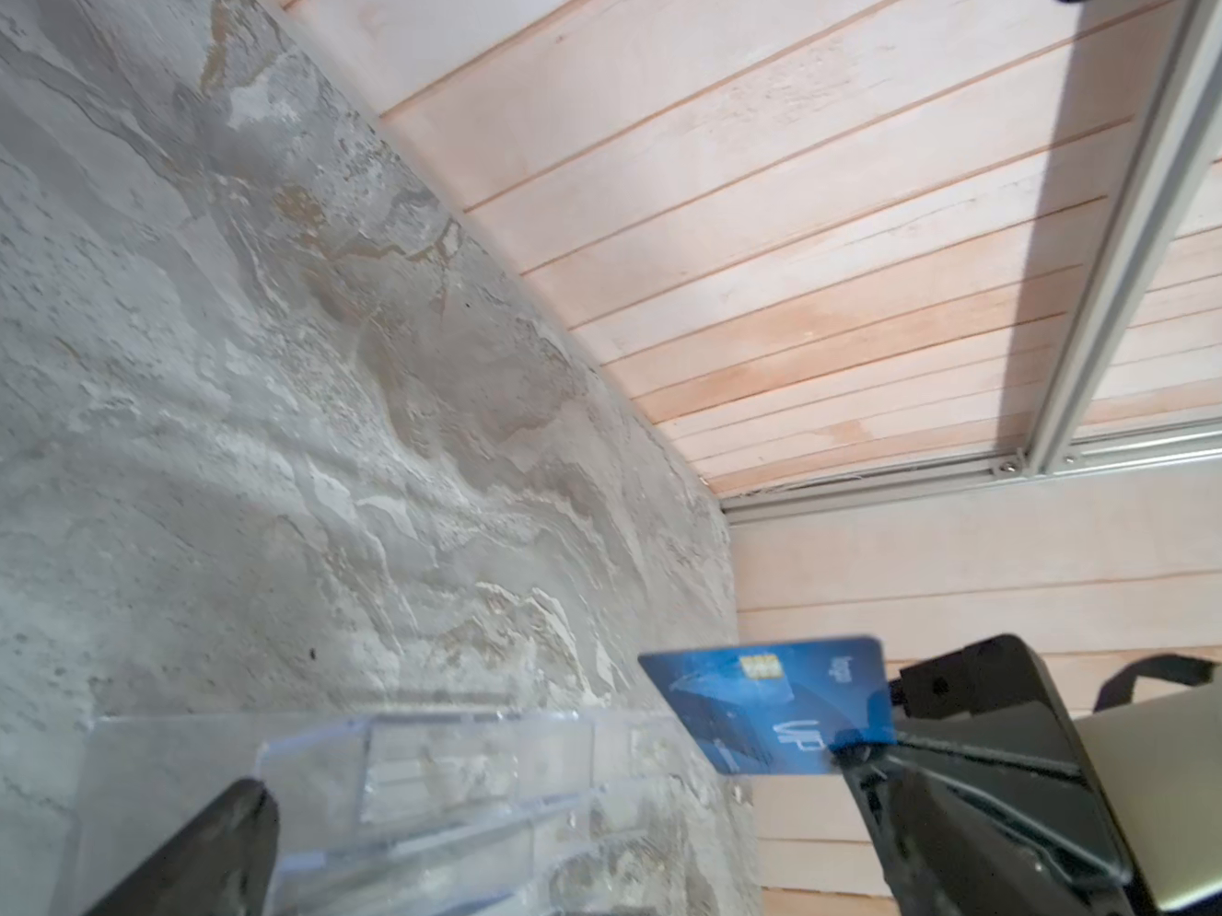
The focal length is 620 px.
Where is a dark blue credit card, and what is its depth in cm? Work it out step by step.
Position in the image: (768, 704)
Endpoints: (679, 717), (889, 701)
Size in the image = sqrt((889 - 679)^2 + (717 - 701)^2) = 211 px
True size: about 5.3 cm
Distance = focal length * true size / size in the image = 620 * 5.3 / 211 = 15.6 cm
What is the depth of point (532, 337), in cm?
42.2
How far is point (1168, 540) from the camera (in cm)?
69.7
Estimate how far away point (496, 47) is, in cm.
32.0
